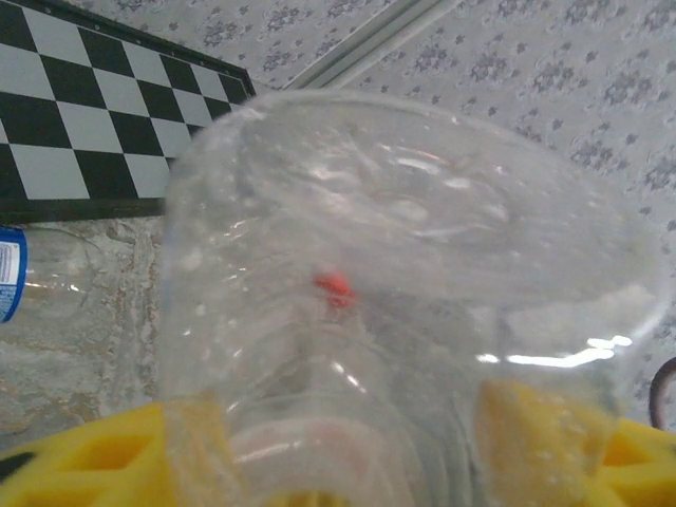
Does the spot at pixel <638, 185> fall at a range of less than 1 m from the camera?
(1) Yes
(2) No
(1)
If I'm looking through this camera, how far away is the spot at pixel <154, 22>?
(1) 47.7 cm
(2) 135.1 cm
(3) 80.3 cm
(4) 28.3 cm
(1)
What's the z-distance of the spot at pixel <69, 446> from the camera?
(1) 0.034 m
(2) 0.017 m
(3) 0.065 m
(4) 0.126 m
(3)
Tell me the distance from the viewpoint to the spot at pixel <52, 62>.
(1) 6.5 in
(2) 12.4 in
(2)
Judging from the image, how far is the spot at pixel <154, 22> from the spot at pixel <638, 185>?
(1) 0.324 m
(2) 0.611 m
(2)
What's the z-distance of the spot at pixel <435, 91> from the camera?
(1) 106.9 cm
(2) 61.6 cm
(2)
